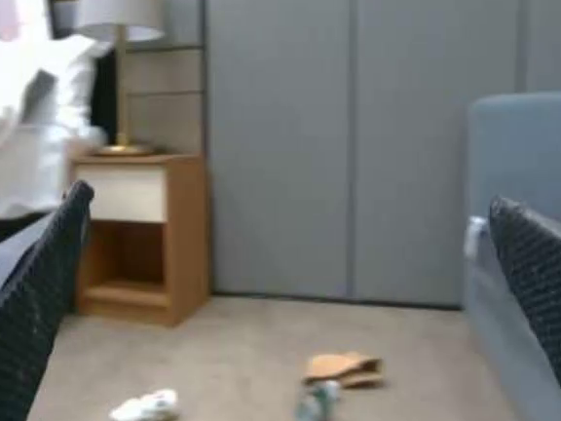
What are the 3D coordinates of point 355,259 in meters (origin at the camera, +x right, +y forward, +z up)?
(0.273, 1.762, -0.137)

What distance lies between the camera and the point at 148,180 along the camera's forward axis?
59.51 inches

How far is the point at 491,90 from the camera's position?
1631 mm

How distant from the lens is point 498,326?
3.682 ft

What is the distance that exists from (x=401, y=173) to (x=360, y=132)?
7.13 inches

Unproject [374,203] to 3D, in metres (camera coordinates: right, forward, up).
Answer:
(0.334, 1.730, 0.018)

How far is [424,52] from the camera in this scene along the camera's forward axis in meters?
1.663

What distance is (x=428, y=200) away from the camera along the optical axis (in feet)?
5.552

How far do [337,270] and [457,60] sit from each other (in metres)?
0.682

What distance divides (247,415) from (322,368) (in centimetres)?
22.7

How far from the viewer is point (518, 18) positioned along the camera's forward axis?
5.272ft

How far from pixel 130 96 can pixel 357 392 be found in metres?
1.244

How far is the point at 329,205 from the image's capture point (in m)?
1.762

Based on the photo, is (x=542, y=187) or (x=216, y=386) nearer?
(x=216, y=386)

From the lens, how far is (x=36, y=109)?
1.584 m

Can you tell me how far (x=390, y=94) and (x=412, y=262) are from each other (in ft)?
1.488

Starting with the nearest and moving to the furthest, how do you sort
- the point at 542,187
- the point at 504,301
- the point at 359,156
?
the point at 504,301
the point at 542,187
the point at 359,156

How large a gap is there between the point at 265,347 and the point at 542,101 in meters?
0.986

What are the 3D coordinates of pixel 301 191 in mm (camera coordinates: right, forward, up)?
(75, 1778, 50)

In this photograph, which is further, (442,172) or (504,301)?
(442,172)

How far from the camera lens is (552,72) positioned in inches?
62.78

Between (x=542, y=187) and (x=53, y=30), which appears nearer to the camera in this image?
(x=542, y=187)

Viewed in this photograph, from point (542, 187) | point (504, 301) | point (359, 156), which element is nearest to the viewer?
point (504, 301)
